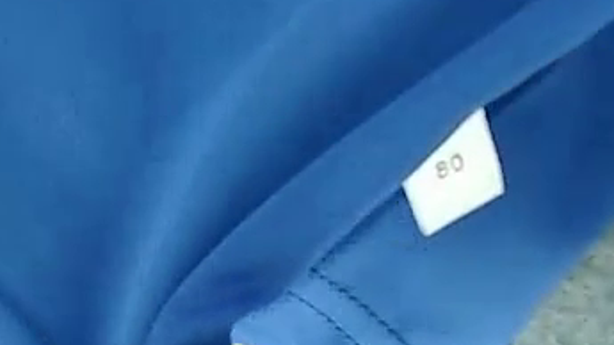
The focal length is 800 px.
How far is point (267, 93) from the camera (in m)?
0.14
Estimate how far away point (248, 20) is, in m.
0.13
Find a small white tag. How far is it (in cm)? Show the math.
Position in the image: (452, 171)
Endpoints: (408, 199), (496, 148)
Size in pixels = √((496 − 408)² + (199 − 148)²) = 102 px
Real size ≈ 1.8 cm
Distance from the camera = focal length × real size ÷ size in pixels = 800 × 1.8 ÷ 102 = 14.1 cm
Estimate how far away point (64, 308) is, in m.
0.15
